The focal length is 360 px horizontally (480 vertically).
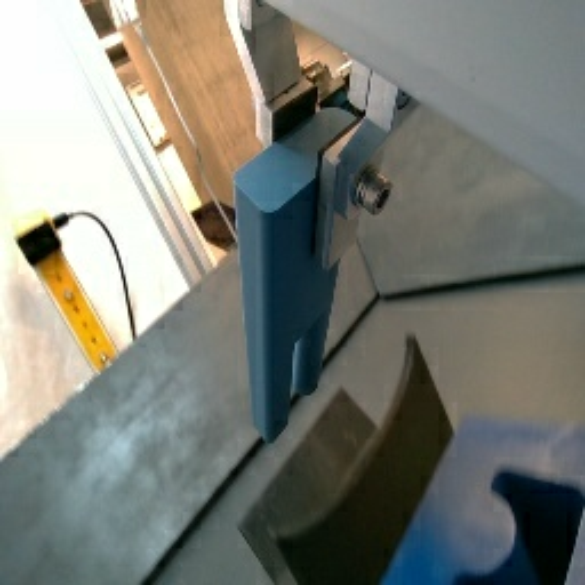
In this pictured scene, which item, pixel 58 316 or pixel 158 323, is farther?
pixel 58 316

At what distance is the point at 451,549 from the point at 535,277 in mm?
260

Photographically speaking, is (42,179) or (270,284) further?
(42,179)

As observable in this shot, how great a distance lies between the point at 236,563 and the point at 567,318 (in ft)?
0.972

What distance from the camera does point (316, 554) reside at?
173mm

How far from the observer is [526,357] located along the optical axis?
261mm

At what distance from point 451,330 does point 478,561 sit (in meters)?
0.238

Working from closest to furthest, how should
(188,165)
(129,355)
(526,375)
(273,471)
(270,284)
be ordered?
(270,284) → (526,375) → (273,471) → (129,355) → (188,165)

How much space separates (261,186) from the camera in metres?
0.116

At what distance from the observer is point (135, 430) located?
1.351ft

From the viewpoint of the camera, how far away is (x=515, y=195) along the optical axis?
13.52 inches

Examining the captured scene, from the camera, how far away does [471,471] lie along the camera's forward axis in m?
0.160

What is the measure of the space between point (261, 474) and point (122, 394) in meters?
0.195

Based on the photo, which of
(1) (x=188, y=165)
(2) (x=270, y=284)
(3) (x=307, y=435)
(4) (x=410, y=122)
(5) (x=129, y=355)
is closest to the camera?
(2) (x=270, y=284)

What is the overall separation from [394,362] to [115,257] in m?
0.432

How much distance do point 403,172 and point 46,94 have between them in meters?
0.526

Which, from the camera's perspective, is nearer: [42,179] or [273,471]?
[273,471]

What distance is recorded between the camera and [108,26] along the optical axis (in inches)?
147.20

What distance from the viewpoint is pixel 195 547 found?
0.345 m

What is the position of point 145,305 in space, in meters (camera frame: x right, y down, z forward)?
(-0.226, 0.012, 0.574)

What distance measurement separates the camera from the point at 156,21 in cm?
271.9

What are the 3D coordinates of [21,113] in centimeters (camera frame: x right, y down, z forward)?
(-37.9, -19.6, 50.9)

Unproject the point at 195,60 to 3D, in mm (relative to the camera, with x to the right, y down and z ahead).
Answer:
(-721, -1404, 2839)
